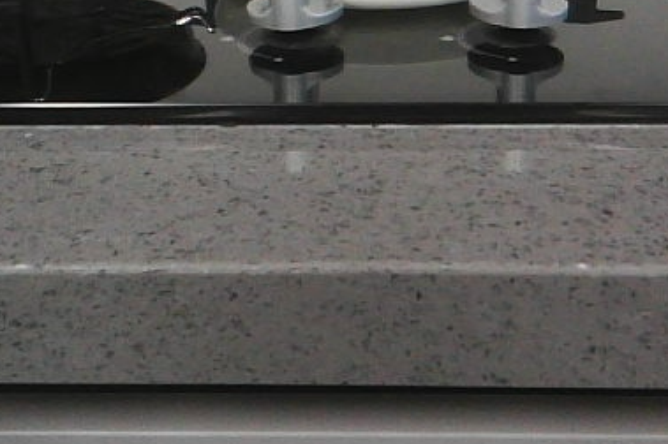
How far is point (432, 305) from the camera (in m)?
0.236
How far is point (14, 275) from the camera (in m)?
0.233
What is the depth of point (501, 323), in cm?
23.8
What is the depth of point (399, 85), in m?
0.863
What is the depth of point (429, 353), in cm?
24.3
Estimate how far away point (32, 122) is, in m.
0.312
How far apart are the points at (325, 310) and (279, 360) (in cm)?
2.2
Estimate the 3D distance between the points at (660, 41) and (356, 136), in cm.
59.9
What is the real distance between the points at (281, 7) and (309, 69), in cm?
2.8
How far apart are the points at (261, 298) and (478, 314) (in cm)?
5.9
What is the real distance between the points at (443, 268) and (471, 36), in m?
0.195
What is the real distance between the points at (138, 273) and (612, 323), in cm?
12.9
